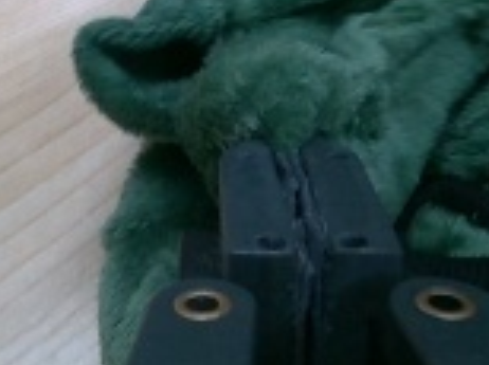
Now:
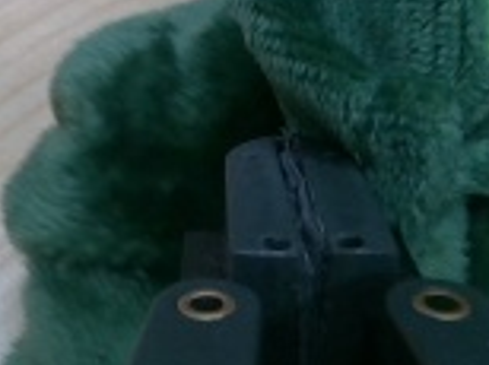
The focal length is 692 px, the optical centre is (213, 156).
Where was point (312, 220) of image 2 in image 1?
on the gripper
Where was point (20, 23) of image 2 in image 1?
hidden
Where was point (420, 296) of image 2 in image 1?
on the gripper
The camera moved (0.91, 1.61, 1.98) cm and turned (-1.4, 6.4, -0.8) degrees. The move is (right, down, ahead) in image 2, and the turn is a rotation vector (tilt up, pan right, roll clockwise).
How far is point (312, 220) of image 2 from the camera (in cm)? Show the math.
Match in image 1: it moves with the camera, so can't triangulate
Estimated depth ≈ 8.3 cm
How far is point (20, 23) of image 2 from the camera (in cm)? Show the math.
Match in image 1: hidden, so can't triangulate
Estimated depth ≈ 20.2 cm
